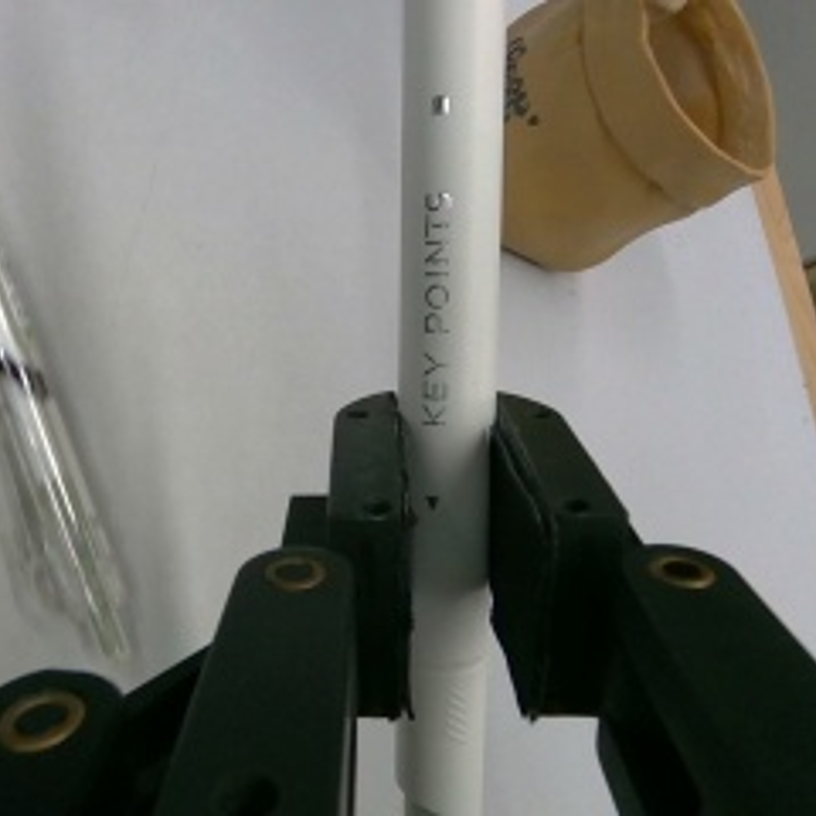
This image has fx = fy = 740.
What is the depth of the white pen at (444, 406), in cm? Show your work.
Physical span ≈ 1.2 cm
Opposite edges: (399, 406), (494, 408)
Span in the image = √((494 − 399)² + (408 − 406)²) = 95 px
Distance from the camera = focal length × physical span ÷ span in the image = 740 × 1.2 ÷ 95 = 9.3 cm
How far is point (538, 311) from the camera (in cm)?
25.8
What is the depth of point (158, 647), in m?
0.153
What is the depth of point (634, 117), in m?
0.194
